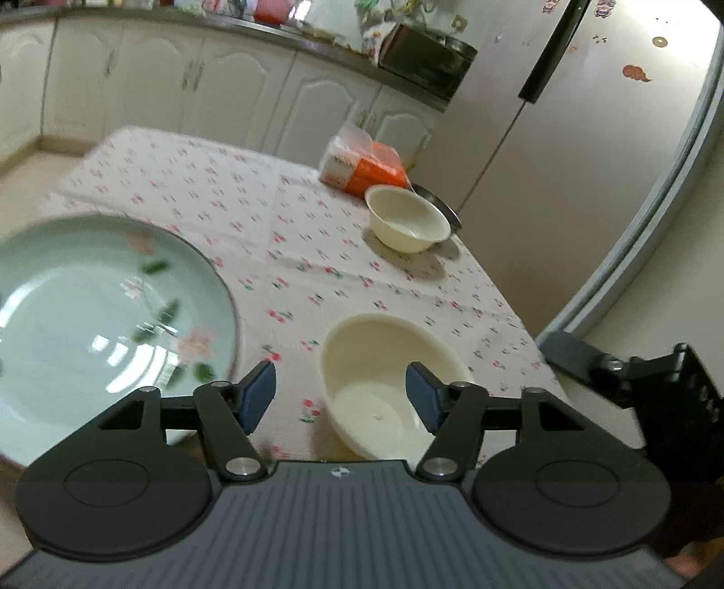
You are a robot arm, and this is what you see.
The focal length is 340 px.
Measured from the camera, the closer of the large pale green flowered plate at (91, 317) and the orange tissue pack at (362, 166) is the large pale green flowered plate.
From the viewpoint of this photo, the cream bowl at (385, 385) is 0.215 m away.
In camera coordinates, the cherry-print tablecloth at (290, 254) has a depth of 0.283 m.
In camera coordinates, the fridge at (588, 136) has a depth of 0.447 m.
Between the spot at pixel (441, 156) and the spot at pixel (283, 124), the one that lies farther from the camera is the spot at pixel (283, 124).
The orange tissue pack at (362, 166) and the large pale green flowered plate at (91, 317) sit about 0.365 m from each other.
